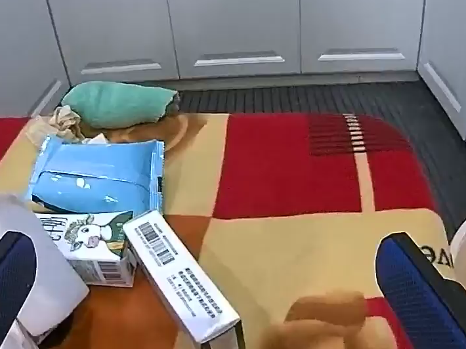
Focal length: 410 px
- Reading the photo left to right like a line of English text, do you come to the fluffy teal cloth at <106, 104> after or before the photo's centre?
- Before
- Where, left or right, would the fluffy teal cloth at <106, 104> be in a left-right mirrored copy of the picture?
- Right
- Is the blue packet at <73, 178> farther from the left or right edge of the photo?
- Right
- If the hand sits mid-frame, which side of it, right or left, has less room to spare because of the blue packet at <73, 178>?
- Left
